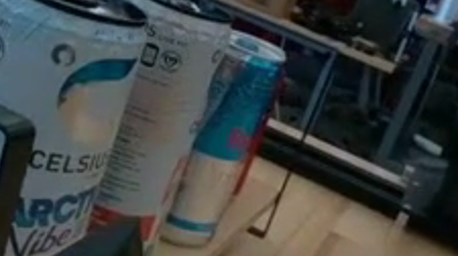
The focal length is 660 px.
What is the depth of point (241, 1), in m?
3.22
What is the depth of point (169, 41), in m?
0.31
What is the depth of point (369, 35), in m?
3.22
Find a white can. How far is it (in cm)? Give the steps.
Position in the image: (245, 82)
Opposite edges: (189, 244), (261, 41)
Apparent size = √((261 − 189)² + (244 − 41)²) = 215 px
Actual size ≈ 13.7 cm
Distance from the camera = focal length × actual size ÷ apparent size = 660 × 13.7 ÷ 215 = 42.1 cm
